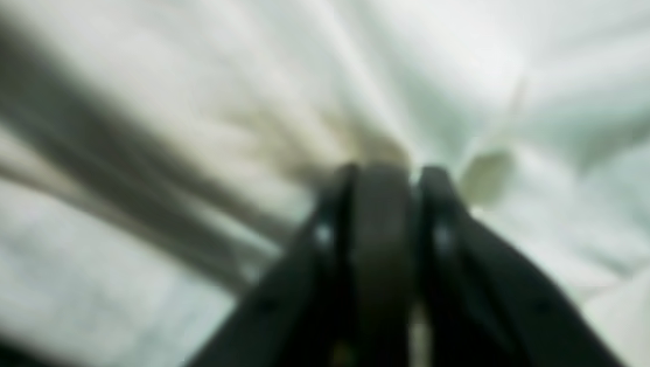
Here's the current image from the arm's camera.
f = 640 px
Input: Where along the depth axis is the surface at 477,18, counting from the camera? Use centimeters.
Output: The surface at 477,18 sits about 11.6 centimeters away.
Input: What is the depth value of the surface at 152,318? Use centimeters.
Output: Maybe 12.0 centimeters.
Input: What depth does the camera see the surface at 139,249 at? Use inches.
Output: Somewhere near 4.7 inches.
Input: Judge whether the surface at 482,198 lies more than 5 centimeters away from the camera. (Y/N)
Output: Y
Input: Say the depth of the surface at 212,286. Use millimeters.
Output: 117 millimeters.
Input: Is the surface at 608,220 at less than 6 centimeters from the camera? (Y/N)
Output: N
